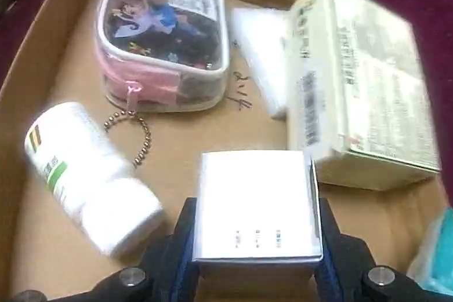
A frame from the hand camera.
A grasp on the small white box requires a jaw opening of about 1.4 inches.
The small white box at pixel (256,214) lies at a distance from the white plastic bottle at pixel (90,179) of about 2.3 inches.
